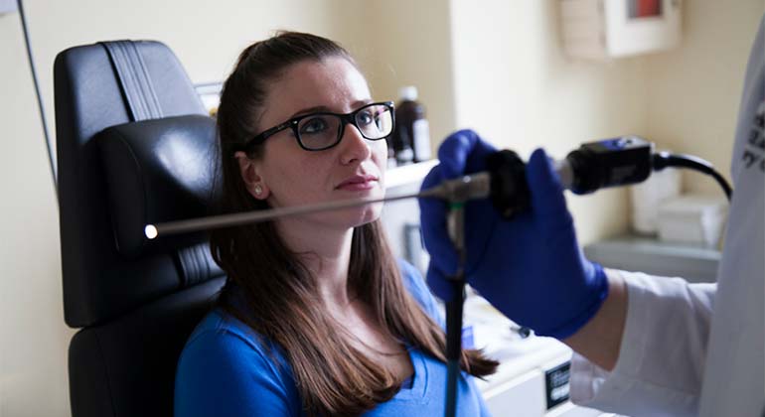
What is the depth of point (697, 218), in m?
2.502
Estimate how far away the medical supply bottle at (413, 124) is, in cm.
217.4
